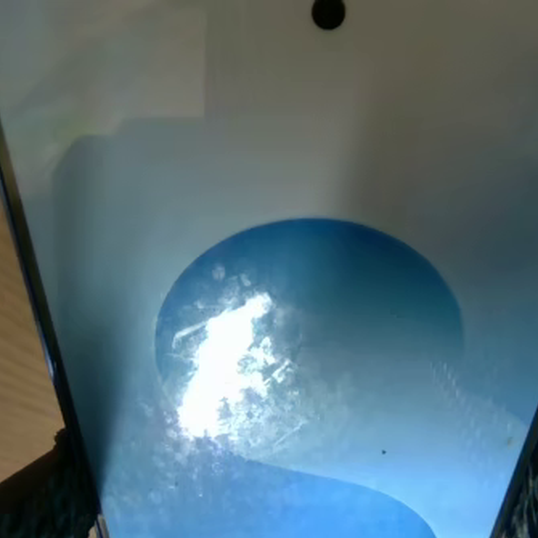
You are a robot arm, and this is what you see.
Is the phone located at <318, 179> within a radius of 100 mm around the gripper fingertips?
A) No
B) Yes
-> B)
